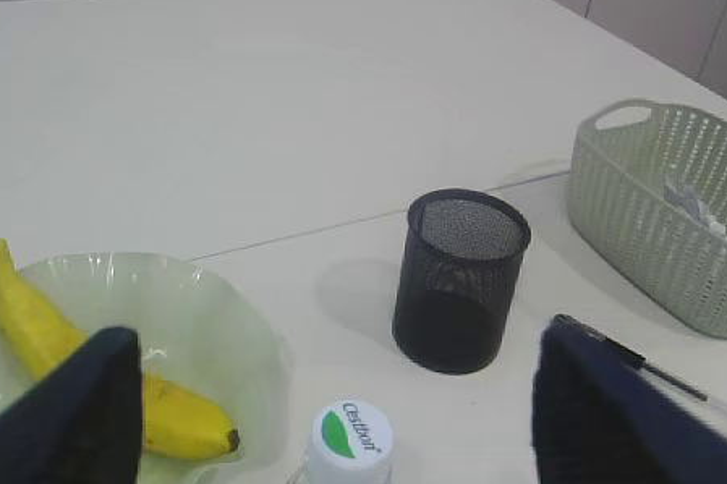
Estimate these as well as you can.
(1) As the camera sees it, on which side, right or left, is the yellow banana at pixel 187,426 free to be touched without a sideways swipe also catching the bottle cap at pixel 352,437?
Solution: Left
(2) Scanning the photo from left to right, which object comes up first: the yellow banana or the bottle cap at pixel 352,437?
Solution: The yellow banana
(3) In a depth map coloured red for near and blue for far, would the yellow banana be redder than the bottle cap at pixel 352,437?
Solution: No
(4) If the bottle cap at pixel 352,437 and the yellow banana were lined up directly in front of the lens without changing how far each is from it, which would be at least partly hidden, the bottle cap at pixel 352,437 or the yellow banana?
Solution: The yellow banana
